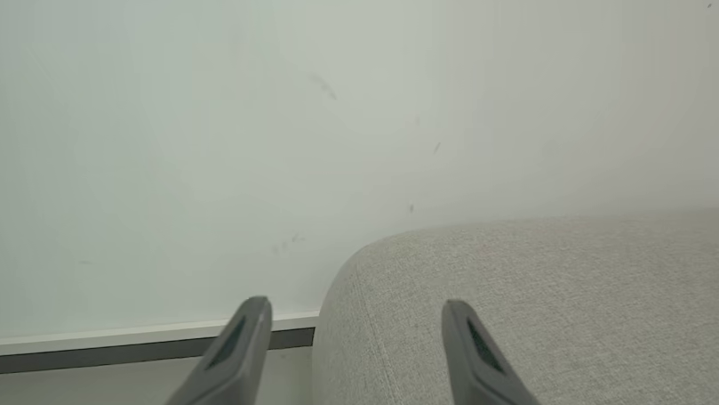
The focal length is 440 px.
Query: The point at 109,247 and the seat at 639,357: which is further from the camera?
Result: The point at 109,247
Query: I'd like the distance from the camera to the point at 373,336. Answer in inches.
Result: 11.9 in
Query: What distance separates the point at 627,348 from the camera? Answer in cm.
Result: 24.3 cm
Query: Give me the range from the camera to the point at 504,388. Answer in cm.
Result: 7.6 cm
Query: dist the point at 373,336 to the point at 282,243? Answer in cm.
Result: 37.4 cm
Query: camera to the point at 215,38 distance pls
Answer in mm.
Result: 537 mm
